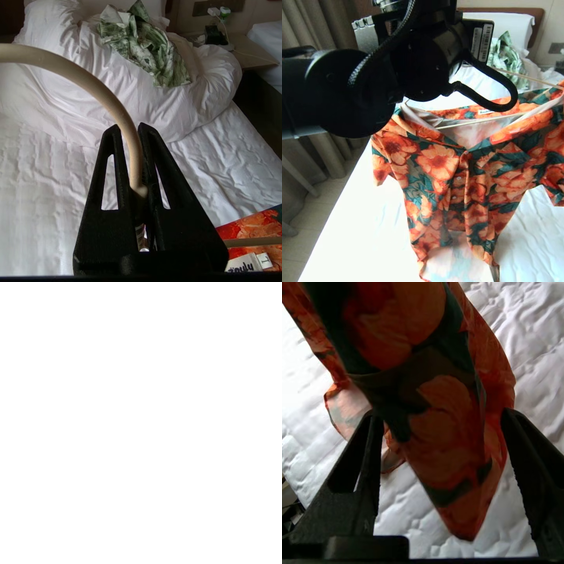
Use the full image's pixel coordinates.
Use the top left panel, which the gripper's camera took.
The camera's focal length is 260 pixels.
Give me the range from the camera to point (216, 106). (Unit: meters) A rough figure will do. 1.10
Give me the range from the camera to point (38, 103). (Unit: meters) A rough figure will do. 1.00
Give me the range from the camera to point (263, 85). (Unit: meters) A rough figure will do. 1.91
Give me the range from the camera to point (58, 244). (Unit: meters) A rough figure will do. 0.73
